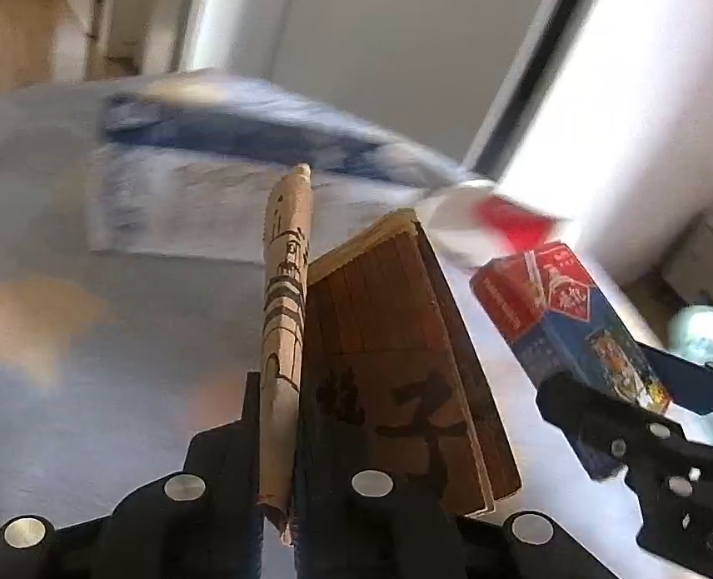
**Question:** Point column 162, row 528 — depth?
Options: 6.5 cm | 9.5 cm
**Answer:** 6.5 cm

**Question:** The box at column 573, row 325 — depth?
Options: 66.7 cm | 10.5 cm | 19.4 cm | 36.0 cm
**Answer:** 19.4 cm

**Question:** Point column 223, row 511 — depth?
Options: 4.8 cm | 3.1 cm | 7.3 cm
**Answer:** 7.3 cm

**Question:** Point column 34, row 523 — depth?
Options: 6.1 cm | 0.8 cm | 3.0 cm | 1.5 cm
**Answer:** 6.1 cm

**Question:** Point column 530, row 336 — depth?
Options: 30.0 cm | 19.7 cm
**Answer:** 19.7 cm

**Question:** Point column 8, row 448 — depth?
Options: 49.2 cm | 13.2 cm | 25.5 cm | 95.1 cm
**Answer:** 13.2 cm

